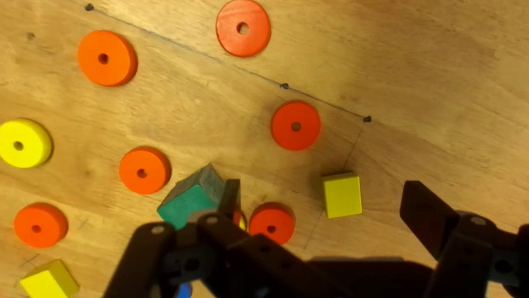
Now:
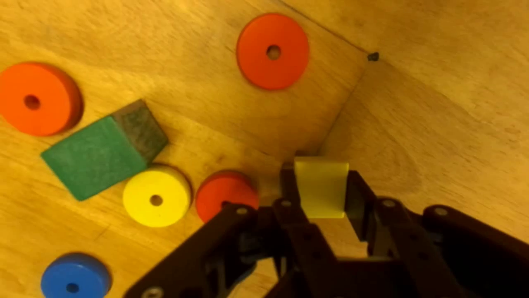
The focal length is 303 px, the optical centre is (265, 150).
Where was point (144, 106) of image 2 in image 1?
[211, 168]
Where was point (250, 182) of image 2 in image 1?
[286, 211]
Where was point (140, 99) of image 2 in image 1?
[209, 163]
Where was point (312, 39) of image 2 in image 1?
[322, 113]
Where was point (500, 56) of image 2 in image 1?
[463, 109]
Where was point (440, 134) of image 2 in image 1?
[426, 167]
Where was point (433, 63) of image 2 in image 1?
[413, 119]
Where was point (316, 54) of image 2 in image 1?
[326, 121]
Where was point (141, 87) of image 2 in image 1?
[208, 155]
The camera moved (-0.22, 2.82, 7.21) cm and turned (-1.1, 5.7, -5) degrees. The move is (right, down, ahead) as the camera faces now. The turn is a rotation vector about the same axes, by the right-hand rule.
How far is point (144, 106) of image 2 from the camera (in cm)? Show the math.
Match in image 1: (211, 168)
Lens distortion: small
With the camera's turn undone = (211, 168) rotated by (1.1, -5.7, 5) degrees = (178, 156)
Parallax in y = 156 - 106 = 50 px
Pixels from centre = 156 - 150 = 6 px
Depth = (focal length * move down - pixels from centre * move ahead) / parallax = (303 * 2.82 - 6 * 7.21) / 50 = (854.46 - 43.26) / 50 = 811.2 / 50 = 16.2 cm
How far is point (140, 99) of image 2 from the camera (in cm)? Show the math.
Match in image 1: (209, 163)
Lens distortion: small
With the camera's turn undone = (209, 163) rotated by (1.1, -5.7, 5) degrees = (177, 151)
Parallax in y = 151 - 99 = 52 px
Pixels from centre = 151 - 150 = 1 px
Depth = (focal length * move down - pixels from centre * move ahead) / parallax = (303 * 2.82 - 1 * 7.21) / 52 = (854.46 - 7.21) / 52 = 847.25 / 52 = 16.3 cm
